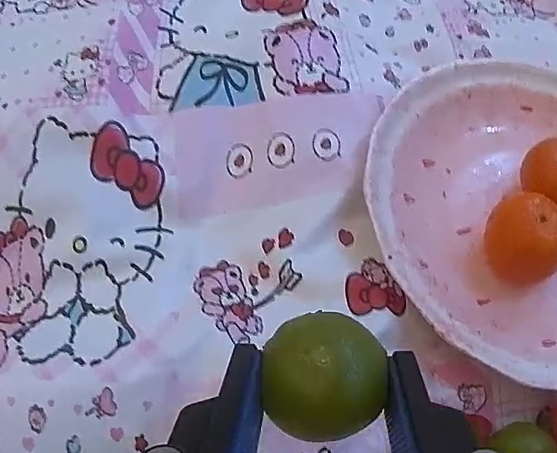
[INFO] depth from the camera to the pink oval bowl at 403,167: 0.26 meters
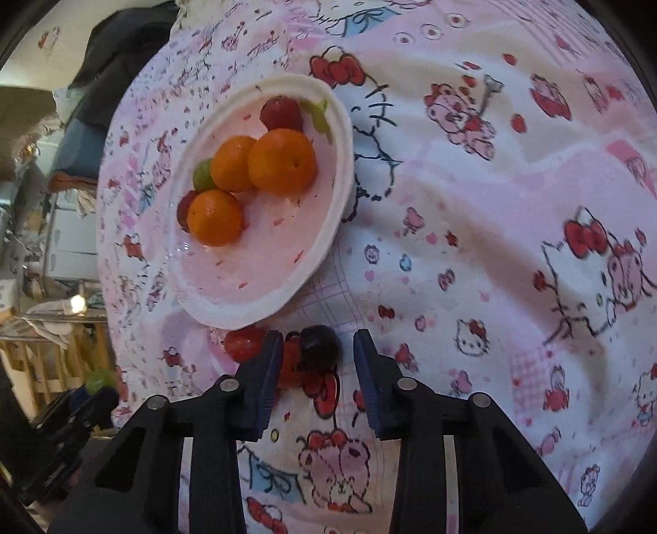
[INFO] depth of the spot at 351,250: 0.14 meters
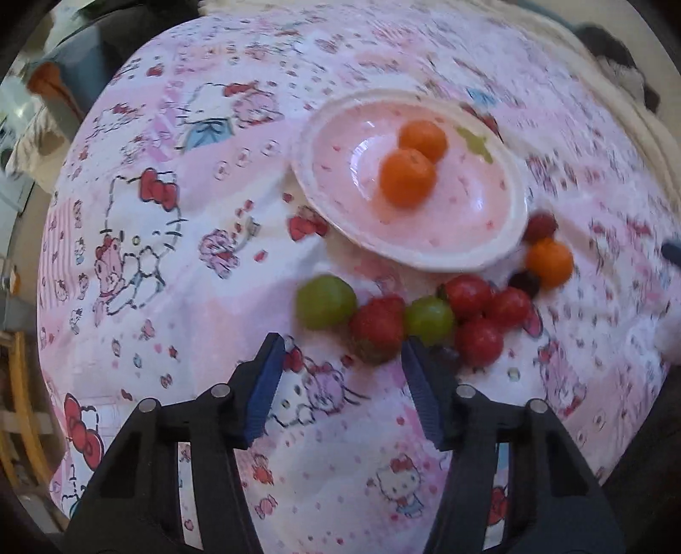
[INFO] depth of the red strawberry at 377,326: 0.13 meters
